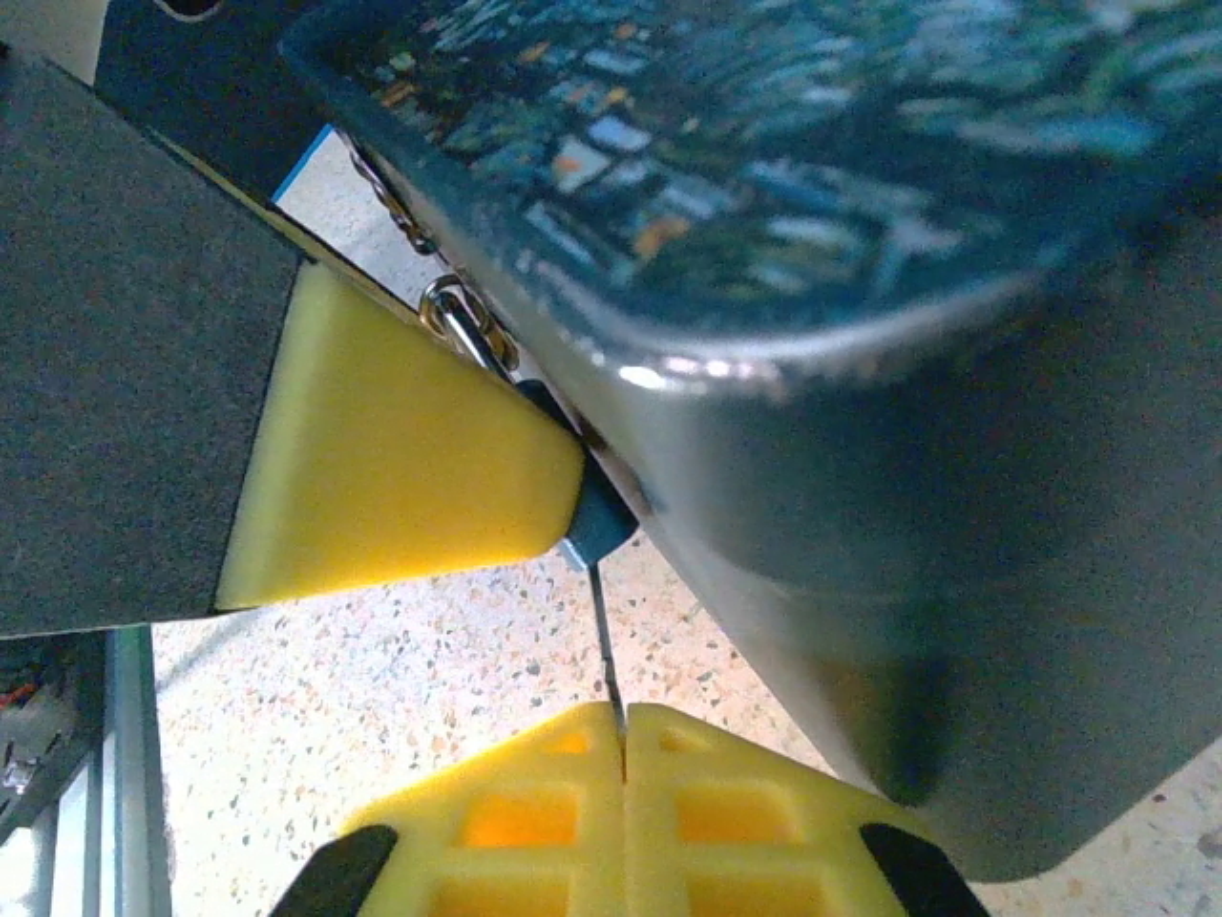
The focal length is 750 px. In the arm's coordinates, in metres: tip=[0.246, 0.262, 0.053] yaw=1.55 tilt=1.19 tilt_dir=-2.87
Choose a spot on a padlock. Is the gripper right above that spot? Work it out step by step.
Padlock: pixel (589, 512)
Spot straight below the gripper: (787, 808)
Error right in the picture ≈ 0.005 m (measured parallel to the ground, though from here the point appears left of the landing spot)
Error up in the picture ≈ 0.025 m
Picture right, in the arm's axes = (cos(yaw), sin(yaw)) = (cos(1.55), sin(1.55)) = (0.021, 1.000)
Picture up, in the arm's axes = (-sin(yaw), cos(yaw)) = (-1.000, 0.021)
Move = error right × picture right + error up × picture up = 0.005 × (0.021, 1.000) + 0.025 × (-1.000, 0.021) = (-0.025, 0.006) m
Target = tip + move = (0.246, 0.262) + (-0.025, 0.006) = (0.221, 0.268) m
Length of the move = √((-0.025)² + 0.006²) = 0.026 m
Lined up (within 0.02 m)? 0.026 ≥ 0.02, so no
